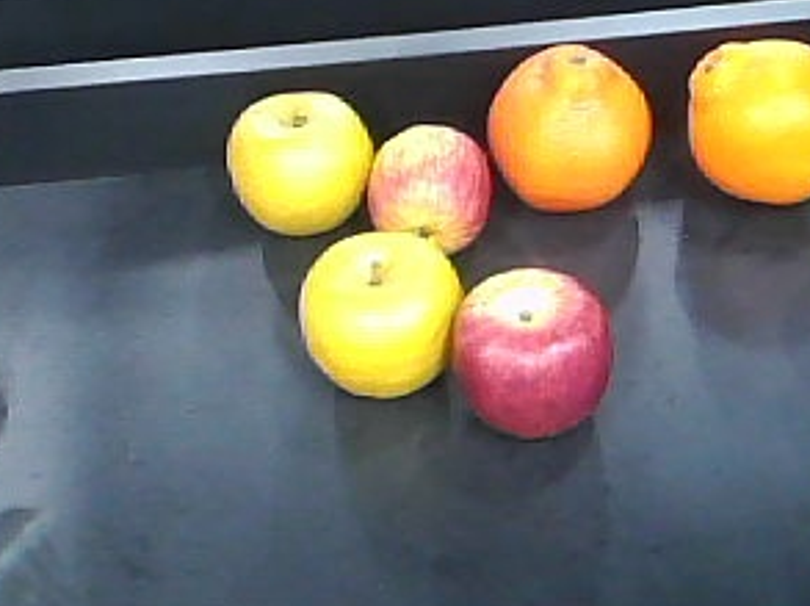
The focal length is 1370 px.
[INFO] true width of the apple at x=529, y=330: 7.3 cm
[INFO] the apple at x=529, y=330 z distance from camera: 62.8 cm
